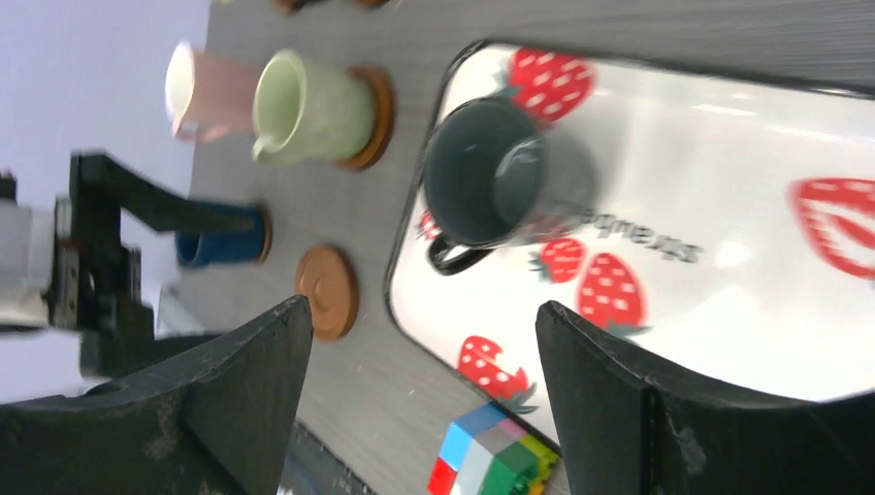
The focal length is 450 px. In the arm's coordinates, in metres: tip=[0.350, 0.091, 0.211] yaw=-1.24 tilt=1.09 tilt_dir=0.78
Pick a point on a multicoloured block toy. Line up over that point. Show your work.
Multicoloured block toy: at (496, 461)
Spot straight below the gripper: (615, 290)
Gap right in the image ≈ -0.061 m
Gap up in the image ≈ -0.112 m
Image right, in the arm's axes = (cos(yaw), sin(yaw)) = (cos(-1.24), sin(-1.24)) = (0.325, -0.946)
Image up, in the arm's axes = (-sin(yaw), cos(yaw)) = (0.946, 0.325)
Move = gap right · image right + gap up · image up = -0.061 · (0.325, -0.946) + (-0.112) · (0.946, 0.325) = (-0.126, 0.021) m
Target = tip + move = (0.350, 0.091) + (-0.126, 0.021) = (0.224, 0.112) m
Distance to move = √((-0.126)² + 0.021²) = 0.128 m
Lined up to begin with (within 0.02 m)? 0.128 ≥ 0.02, so no
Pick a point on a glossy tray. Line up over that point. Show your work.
Glossy tray: at (715, 265)
Spot straight below the gripper: (615, 290)
Gap right in the image ≈ 0.060 m
Gap up in the image ≈ 0.017 m
Image right, in the arm's axes = (cos(yaw), sin(yaw)) = (cos(-1.24), sin(-1.24)) = (0.325, -0.946)
Image up, in the arm's axes = (-sin(yaw), cos(yaw)) = (0.946, 0.325)
Move = gap right · image right + gap up · image up = 0.060 · (0.325, -0.946) + 0.017 · (0.946, 0.325) = (0.036, -0.051) m
Target = tip + move = (0.350, 0.091) + (0.036, -0.051) = (0.386, 0.040) m
Distance to move = √(0.036² + (-0.051)²) = 0.062 m
Lined up to begin with (within 0.02 m)? 0.062 ≥ 0.02, so no
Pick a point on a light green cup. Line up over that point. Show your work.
Light green cup: at (314, 110)
Spot straight below the gripper: (615, 290)
Gap right in the image ≈ -0.224 m
Gap up in the image ≈ 0.154 m
Image right, in the arm's axes = (cos(yaw), sin(yaw)) = (cos(-1.24), sin(-1.24)) = (0.325, -0.946)
Image up, in the arm's axes = (-sin(yaw), cos(yaw)) = (0.946, 0.325)
Move = gap right · image right + gap up · image up = -0.224 · (0.325, -0.946) + 0.154 · (0.946, 0.325) = (0.073, 0.262) m
Target = tip + move = (0.350, 0.091) + (0.073, 0.262) = (0.423, 0.353) m
Distance to move = √(0.073² + 0.262²) = 0.272 m
Lined up to begin with (within 0.02 m)? 0.272 ≥ 0.02, so no
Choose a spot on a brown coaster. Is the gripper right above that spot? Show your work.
Brown coaster: at (326, 283)
Spot straight below the gripper: (615, 290)
Gap right in the image ≈ -0.317 m
Gap up in the image ≈ 0.002 m
Image right, in the arm's axes = (cos(yaw), sin(yaw)) = (cos(-1.24), sin(-1.24)) = (0.325, -0.946)
Image up, in the arm's axes = (-sin(yaw), cos(yaw)) = (0.946, 0.325)
Move = gap right · image right + gap up · image up = -0.317 · (0.325, -0.946) + 0.002 · (0.946, 0.325) = (-0.101, 0.301) m
Target = tip + move = (0.350, 0.091) + (-0.101, 0.301) = (0.249, 0.392) m
Distance to move = √((-0.101)² + 0.301²) = 0.317 m
Lined up (within 0.02 m)? 0.317 ≥ 0.02, so no
